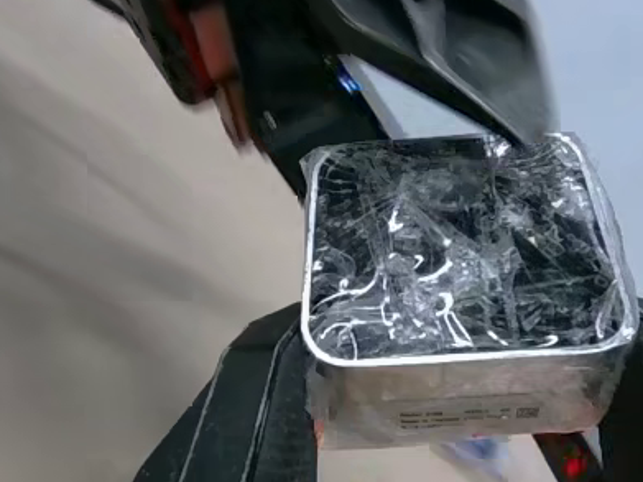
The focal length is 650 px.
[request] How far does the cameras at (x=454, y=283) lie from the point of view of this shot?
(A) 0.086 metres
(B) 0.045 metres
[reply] A
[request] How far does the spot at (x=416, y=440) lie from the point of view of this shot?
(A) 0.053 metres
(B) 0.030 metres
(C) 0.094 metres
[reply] C
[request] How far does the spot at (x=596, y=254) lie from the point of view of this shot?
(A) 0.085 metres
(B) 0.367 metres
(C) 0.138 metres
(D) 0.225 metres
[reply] A
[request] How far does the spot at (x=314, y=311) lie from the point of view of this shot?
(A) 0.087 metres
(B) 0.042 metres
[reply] A
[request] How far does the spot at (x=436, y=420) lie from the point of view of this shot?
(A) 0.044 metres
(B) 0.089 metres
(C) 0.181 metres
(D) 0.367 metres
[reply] B
